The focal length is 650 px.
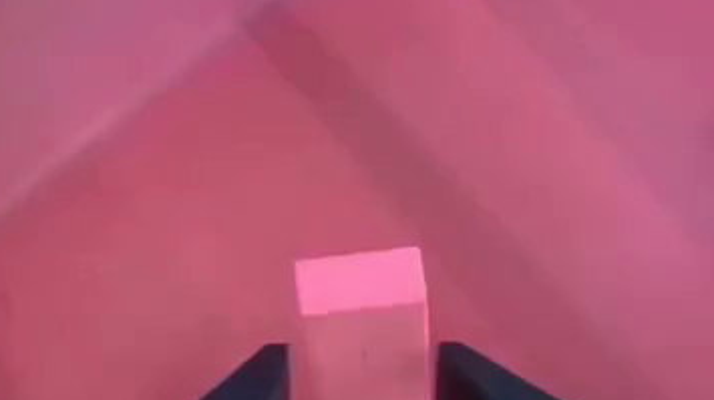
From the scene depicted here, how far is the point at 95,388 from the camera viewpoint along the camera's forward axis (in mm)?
142

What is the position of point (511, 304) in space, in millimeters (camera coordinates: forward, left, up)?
(144, -34, -23)

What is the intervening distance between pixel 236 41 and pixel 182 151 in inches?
1.12

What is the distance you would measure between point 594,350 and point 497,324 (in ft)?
0.070

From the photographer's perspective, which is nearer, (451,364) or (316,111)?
(451,364)

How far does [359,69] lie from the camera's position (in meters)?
0.152

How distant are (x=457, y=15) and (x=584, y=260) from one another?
0.061m

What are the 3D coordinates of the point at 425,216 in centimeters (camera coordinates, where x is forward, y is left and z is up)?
(14.7, -1.5, -0.4)

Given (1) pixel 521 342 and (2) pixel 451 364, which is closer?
(2) pixel 451 364

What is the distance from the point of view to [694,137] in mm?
149

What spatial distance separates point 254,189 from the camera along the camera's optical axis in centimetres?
14.8

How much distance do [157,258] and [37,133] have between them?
0.038m

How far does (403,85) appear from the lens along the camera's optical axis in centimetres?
15.1

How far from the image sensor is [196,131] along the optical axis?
5.90 inches

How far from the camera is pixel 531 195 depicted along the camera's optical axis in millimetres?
148

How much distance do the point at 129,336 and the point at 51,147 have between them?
4.7cm

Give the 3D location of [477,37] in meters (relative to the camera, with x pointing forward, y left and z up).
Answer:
(0.152, -0.027, 0.036)

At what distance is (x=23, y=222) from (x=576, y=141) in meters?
0.127

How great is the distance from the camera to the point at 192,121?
150 mm

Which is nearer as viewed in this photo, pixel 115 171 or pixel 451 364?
pixel 451 364

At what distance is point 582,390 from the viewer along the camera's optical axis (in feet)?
0.465
